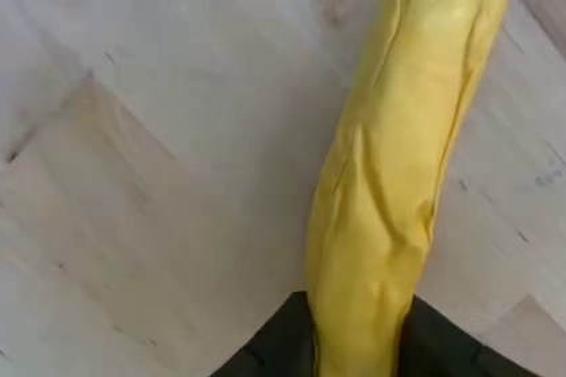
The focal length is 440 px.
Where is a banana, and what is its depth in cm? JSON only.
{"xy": [393, 203], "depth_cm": 8.7}
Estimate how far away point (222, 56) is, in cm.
11.0
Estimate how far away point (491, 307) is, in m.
0.123
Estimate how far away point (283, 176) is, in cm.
11.6
